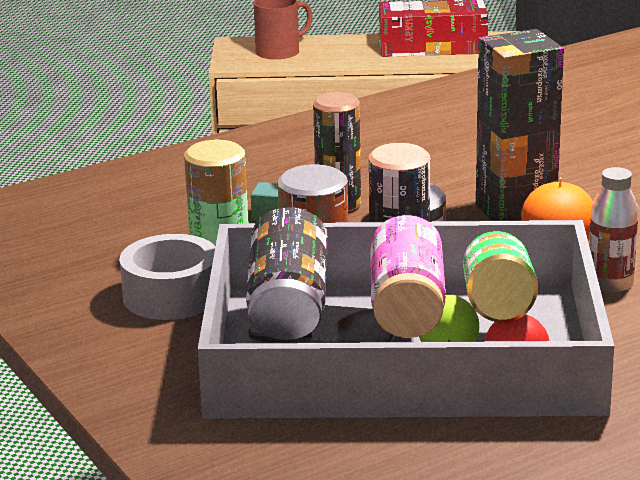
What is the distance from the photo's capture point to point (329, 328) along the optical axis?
1.71 metres

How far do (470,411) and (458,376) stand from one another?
1.57 inches

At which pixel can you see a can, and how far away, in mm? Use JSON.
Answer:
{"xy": [499, 277], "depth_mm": 1600}

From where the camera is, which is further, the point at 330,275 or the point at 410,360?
the point at 330,275

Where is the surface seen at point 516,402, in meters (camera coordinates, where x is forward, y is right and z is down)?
(1.590, 0.182, 0.151)

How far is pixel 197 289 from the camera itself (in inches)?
69.78

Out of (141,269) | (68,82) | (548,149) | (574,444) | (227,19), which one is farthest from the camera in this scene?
(227,19)

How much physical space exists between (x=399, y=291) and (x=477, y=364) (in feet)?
0.33

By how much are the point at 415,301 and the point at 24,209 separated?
0.61 m

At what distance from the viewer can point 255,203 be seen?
77.41 inches

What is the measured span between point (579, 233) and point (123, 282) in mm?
476

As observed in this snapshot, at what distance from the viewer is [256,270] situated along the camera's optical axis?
1.68 metres

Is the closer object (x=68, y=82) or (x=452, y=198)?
(x=452, y=198)

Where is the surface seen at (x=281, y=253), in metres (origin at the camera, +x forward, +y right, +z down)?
(1.679, -0.038, 0.013)

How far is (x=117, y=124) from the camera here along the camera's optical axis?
391.9 cm

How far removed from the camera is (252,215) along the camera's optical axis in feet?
6.48

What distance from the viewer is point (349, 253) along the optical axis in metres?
1.81

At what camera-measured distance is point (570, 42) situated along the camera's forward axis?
165.81 inches
